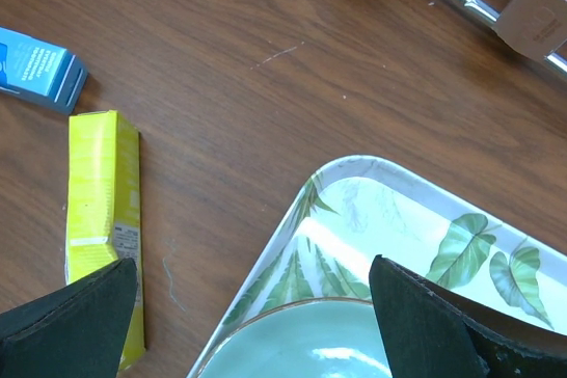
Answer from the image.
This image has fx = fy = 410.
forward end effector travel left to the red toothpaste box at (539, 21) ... 156 mm
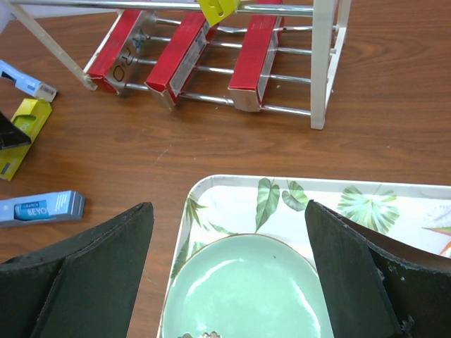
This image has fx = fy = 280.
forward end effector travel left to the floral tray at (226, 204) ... 135 mm
